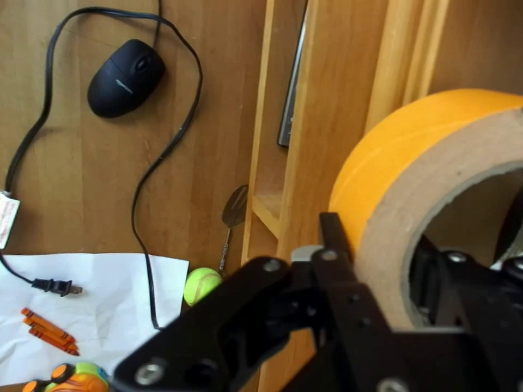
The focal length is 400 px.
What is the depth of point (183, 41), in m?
0.503
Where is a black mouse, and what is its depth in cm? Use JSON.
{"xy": [126, 79], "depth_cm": 47.7}
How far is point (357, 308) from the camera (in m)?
0.094
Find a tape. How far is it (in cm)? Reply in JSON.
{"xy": [473, 147], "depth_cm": 12.5}
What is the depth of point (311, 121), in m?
0.216
